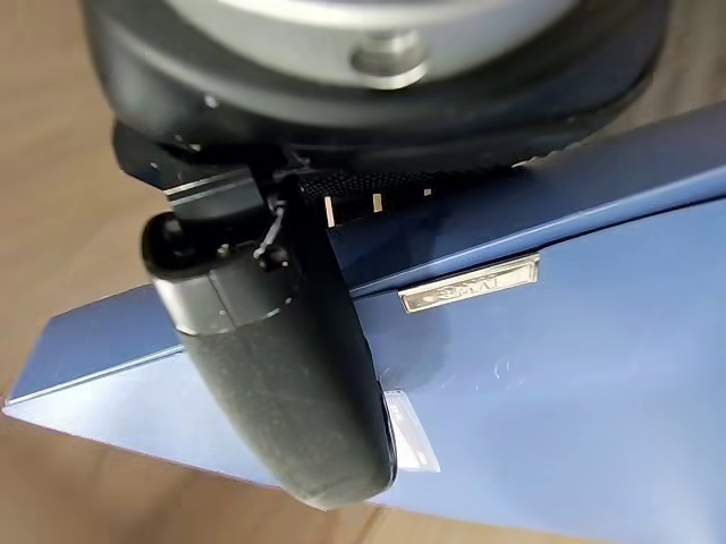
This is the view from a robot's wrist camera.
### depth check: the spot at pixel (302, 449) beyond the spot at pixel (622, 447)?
no

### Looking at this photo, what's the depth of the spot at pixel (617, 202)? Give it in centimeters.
9 centimeters

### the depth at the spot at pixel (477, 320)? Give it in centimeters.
11 centimeters

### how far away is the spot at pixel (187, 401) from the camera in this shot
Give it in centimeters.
12 centimeters

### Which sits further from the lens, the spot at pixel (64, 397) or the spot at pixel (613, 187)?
the spot at pixel (64, 397)

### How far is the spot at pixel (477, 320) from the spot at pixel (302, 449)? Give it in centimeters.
6 centimeters

